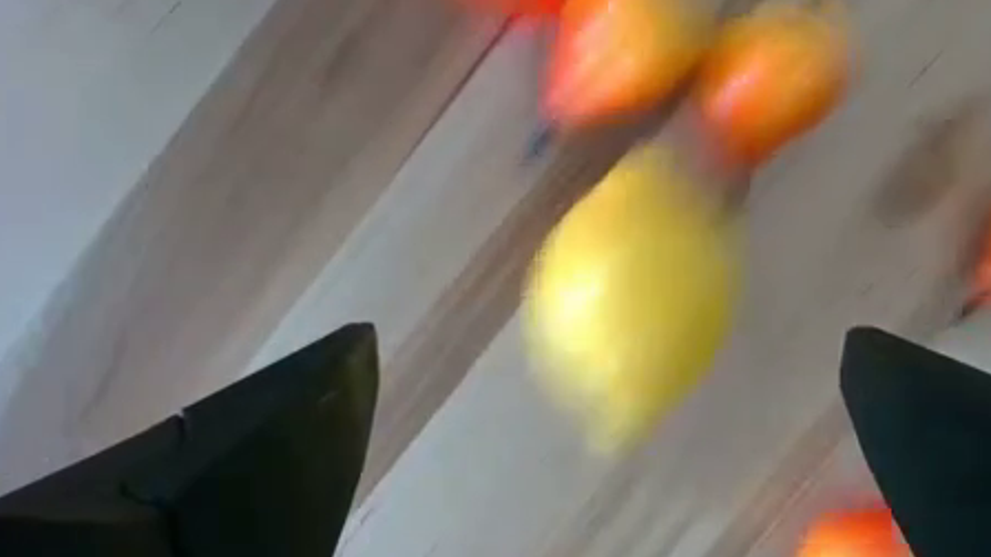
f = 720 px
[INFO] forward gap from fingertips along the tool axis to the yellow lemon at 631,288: 4 cm
